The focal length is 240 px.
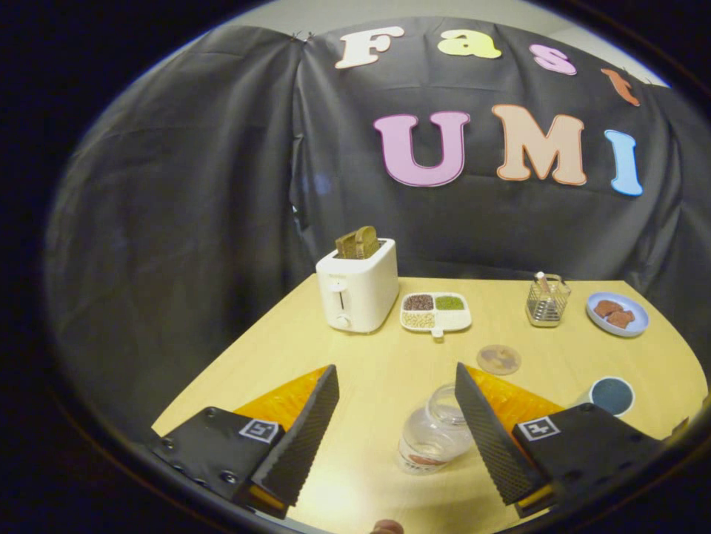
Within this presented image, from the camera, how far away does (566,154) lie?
506 mm

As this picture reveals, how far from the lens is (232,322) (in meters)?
0.689

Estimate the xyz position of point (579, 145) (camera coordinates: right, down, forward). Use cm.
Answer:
(74.7, -52.5, 46.7)

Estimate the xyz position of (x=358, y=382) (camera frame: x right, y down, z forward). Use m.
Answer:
(-0.004, 0.213, 0.356)

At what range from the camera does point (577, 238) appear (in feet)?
1.973

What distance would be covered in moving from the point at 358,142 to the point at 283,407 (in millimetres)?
850

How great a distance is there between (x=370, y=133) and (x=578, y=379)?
3.088 feet

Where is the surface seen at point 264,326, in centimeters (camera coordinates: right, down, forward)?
(-22.2, 15.6, 53.4)

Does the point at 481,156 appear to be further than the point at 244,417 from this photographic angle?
Yes

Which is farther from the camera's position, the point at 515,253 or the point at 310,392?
the point at 515,253

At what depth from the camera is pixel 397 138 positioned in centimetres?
68.8

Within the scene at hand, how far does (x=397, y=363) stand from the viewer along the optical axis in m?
0.388

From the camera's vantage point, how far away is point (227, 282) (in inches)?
26.46

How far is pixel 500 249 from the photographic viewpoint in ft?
2.351

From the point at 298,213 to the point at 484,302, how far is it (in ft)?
2.332

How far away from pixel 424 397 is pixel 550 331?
332 mm

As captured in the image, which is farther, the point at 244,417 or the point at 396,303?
the point at 396,303

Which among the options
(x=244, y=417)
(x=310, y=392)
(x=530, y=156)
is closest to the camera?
(x=244, y=417)

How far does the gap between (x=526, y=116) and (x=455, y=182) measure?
40.5 cm

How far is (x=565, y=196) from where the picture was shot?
1.876ft

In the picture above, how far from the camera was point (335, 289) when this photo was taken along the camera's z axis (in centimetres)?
44.4

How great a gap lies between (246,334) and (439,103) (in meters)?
0.944

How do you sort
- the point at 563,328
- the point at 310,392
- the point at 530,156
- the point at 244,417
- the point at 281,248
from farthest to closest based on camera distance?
1. the point at 281,248
2. the point at 530,156
3. the point at 563,328
4. the point at 310,392
5. the point at 244,417
